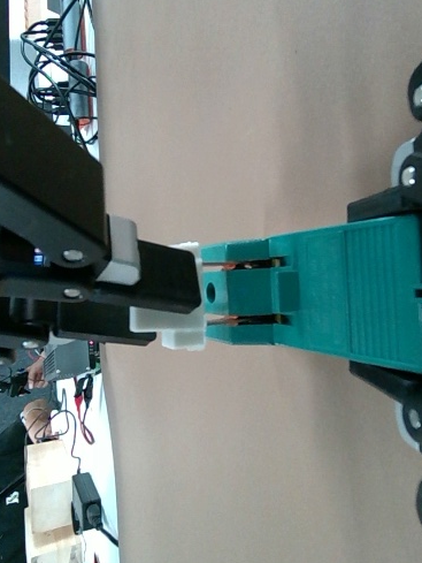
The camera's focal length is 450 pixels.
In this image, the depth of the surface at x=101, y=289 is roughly 5 inches.
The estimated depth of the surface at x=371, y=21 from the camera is 6 inches.
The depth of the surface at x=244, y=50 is 9 inches.
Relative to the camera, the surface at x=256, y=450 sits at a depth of 10 inches.
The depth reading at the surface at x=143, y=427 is 18 inches.
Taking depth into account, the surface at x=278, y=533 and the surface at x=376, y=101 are 8 inches apart.
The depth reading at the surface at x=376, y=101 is 6 inches.
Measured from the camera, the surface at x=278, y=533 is 9 inches away.
